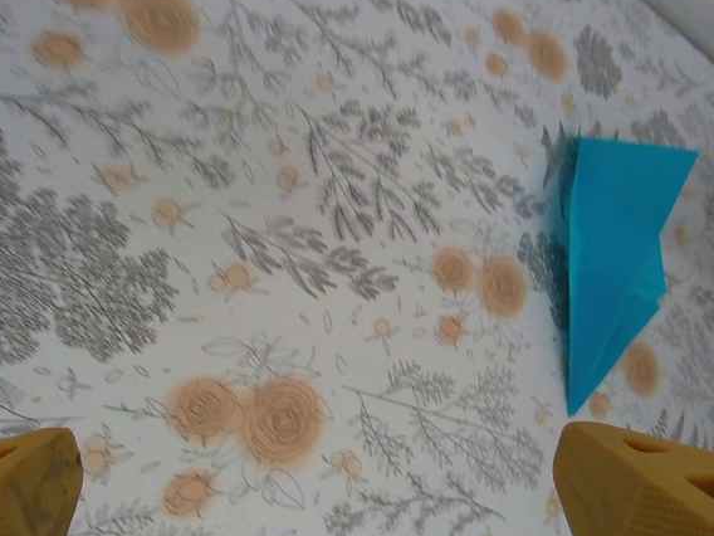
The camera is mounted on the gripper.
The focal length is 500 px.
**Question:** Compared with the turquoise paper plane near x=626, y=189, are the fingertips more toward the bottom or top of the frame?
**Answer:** The fingertips are closer to the bottom edge than the turquoise paper plane near x=626, y=189.

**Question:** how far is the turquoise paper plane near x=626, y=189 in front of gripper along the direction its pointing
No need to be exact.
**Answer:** Along the gripper's pointing direction, the turquoise paper plane near x=626, y=189 lies ahead of the fingertips by 26 cm.

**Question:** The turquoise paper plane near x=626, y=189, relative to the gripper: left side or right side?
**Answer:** Measured against the claw, the turquoise paper plane near x=626, y=189 lies right.

